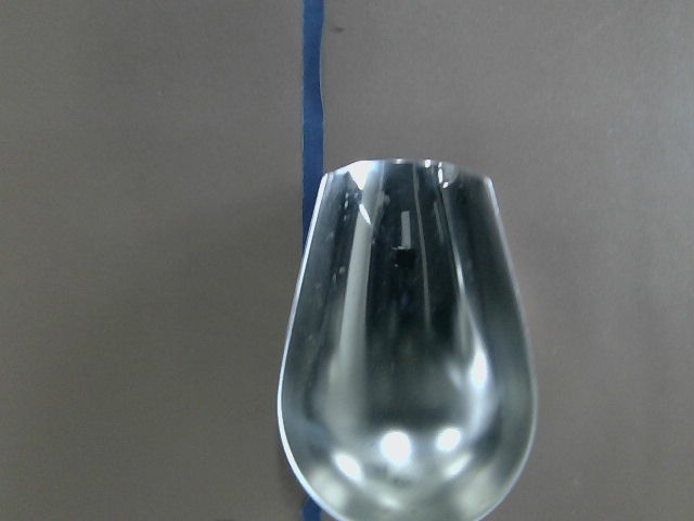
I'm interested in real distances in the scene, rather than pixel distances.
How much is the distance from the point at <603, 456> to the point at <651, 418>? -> The distance is about 2.8 cm.
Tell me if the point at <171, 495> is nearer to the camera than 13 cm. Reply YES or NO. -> NO
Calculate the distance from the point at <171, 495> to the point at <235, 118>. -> roughly 17.8 cm
